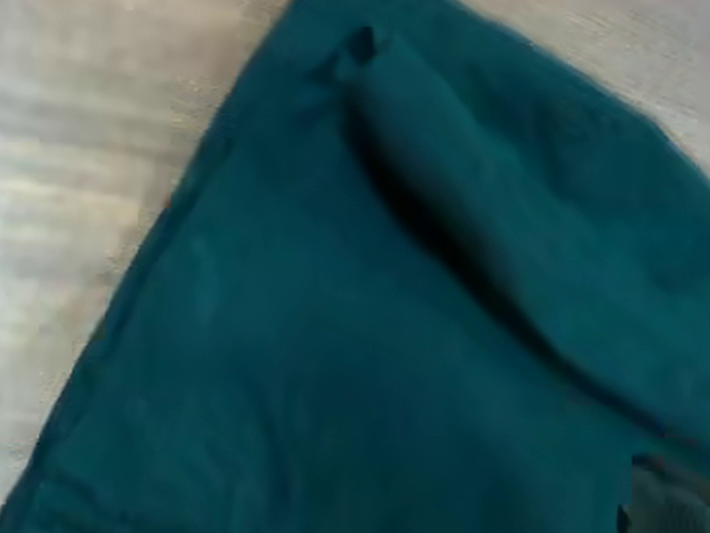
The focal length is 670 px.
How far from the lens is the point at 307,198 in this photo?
0.24 m

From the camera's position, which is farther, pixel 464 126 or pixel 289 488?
pixel 464 126

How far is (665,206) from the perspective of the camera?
0.32 m

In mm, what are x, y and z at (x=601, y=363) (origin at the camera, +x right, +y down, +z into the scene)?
(102, 40, 288)

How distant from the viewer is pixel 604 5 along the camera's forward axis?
335 millimetres

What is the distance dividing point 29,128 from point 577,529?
0.25m

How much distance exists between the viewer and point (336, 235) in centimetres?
24.7

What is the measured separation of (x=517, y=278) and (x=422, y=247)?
42 mm

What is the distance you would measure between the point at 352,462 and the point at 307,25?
0.534ft

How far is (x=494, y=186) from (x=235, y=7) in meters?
0.12

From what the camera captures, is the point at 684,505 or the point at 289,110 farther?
the point at 289,110

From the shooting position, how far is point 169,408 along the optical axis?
0.678 feet

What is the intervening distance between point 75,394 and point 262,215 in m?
0.09

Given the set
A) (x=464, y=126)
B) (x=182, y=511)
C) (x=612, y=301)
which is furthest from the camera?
(x=612, y=301)

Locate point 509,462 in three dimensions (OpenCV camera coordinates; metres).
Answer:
(0.058, 0.075, 0.262)

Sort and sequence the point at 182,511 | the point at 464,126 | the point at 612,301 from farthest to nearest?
the point at 612,301
the point at 464,126
the point at 182,511

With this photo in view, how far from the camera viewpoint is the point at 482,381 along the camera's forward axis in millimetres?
264

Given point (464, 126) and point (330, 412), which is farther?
point (464, 126)

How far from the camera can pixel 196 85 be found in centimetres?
23.0

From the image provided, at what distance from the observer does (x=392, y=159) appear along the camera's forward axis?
257 mm

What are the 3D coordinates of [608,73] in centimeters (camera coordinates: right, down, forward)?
(12.1, -9.3, 32.7)

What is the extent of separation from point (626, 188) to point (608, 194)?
0.01m

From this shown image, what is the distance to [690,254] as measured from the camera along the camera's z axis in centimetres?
32.6
